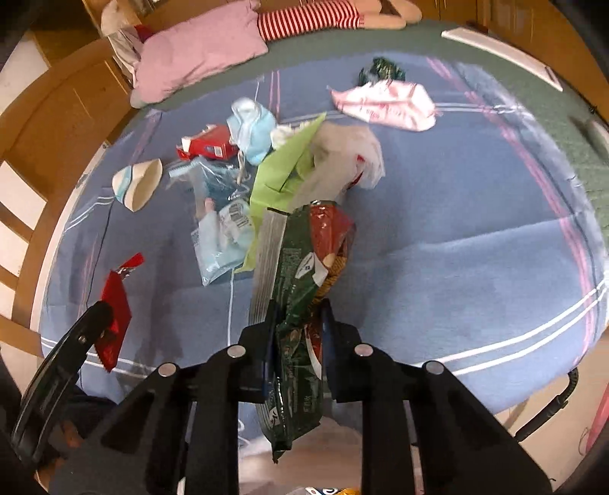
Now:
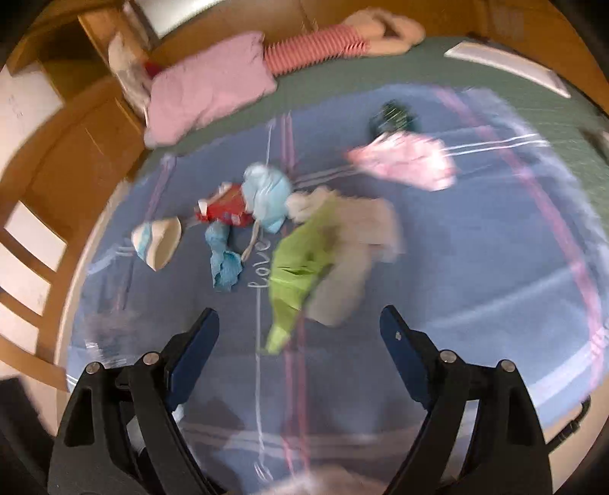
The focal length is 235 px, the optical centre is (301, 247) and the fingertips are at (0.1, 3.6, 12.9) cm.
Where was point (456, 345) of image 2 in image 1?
[442, 271]
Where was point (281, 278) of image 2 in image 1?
[262, 198]
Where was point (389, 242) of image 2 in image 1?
[374, 162]
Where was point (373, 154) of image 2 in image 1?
[360, 96]
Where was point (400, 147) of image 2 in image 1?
[386, 89]
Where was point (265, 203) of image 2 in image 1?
[249, 134]
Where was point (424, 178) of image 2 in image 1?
[409, 119]
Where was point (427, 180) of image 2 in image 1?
[412, 121]
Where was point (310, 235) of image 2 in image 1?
[295, 149]
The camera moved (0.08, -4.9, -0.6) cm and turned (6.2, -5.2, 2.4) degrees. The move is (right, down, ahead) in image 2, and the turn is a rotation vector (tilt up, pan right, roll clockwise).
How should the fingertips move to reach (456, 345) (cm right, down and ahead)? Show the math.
Match in image 1: (442, 271)
Lens distortion: too large to triangulate
Depth by eye ≈ 15.0 cm
Right of the camera ≈ 12.8 cm
Down from the camera ≈ 8.1 cm
Offset = (right, down, depth) - fingertips = (12.8, 8.1, 15.0) - (0.1, 3.6, 12.9) = (12.7, 4.5, 2.1) cm
Would closing now pinch that exact spot? no
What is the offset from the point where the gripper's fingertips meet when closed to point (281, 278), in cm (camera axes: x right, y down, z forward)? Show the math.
Match in image 1: (262, 198)
Lens distortion: small
Without the rotation = (262, 198) rotated by (-6.2, 5.2, -2.4) degrees = (283, 226)
Disparity in y = 226 - 278 = -52 px
Pixels from centre = 226 - 247 = -21 px
Depth = (focal length * move down - pixels from centre * move ahead) / disparity = (235 * (-4.9) - (-21) * (-0.6)) / (-52) = (-1151.5 - 12.6) / (-52) = -1164.1 / (-52) = 22.4 cm
Right of the camera = (x - centre x) * depth / focal length = (281 - 301) * 22.4 / 235 = -1.9 cm
Down from the camera = (y - centre y) * depth / focal length = (278 - 247) * 22.4 / 235 = 3.0 cm
Offset = (right, down, depth) - fingertips = (-1.9, 3.0, 22.4) - (0.1, 3.6, 12.9) = (-2.0, -0.6, 9.5) cm
Would closing now pinch that exact spot? no
